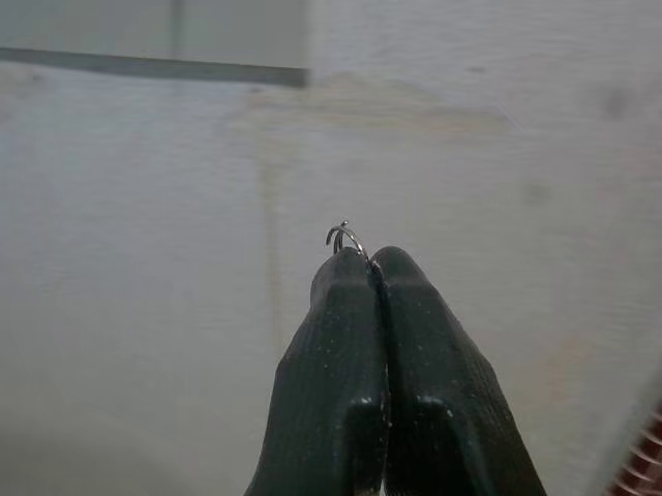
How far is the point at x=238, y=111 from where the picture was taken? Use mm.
Around 283 millimetres.
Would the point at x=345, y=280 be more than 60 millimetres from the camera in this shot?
Yes.
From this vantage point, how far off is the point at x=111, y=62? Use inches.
11.1 inches, roughly.
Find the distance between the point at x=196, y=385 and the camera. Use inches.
About 16.3 inches from the camera.
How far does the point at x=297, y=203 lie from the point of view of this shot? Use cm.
About 30.6 centimetres from the camera.
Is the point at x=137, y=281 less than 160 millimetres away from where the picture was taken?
No.
